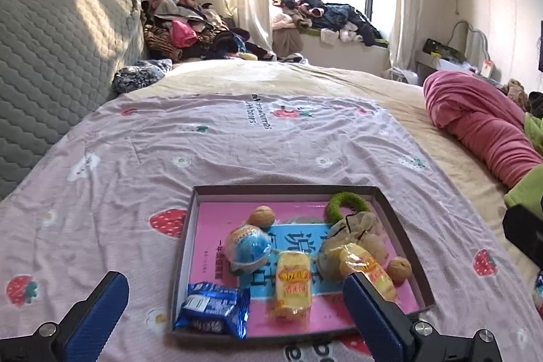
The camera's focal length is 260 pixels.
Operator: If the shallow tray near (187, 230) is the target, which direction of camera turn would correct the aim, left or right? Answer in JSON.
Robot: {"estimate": "left"}
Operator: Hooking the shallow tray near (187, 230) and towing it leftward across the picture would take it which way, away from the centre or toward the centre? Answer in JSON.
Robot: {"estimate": "away from the centre"}
